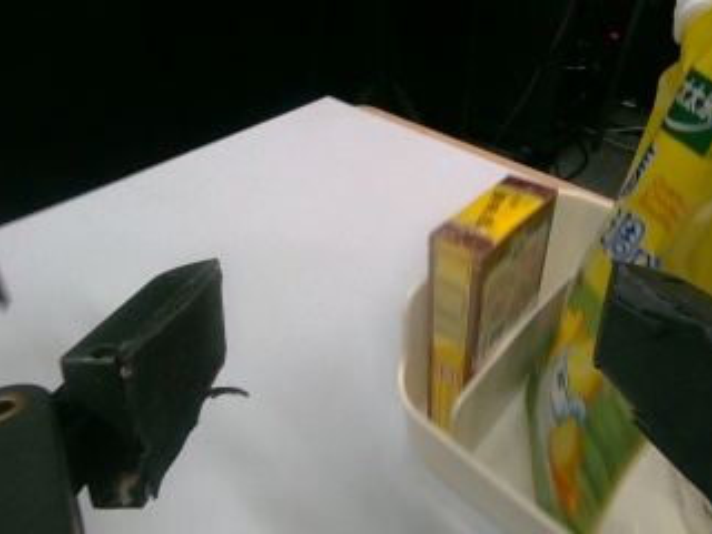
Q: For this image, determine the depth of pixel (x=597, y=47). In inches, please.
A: ~59.6 in
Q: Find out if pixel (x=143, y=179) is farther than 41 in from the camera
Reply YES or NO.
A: NO
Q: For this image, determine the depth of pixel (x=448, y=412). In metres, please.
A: ~0.227 m
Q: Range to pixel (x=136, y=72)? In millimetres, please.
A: ~992 mm
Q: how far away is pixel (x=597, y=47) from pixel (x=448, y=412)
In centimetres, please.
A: ~166.2 cm
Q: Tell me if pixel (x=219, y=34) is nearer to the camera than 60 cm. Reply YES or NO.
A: NO
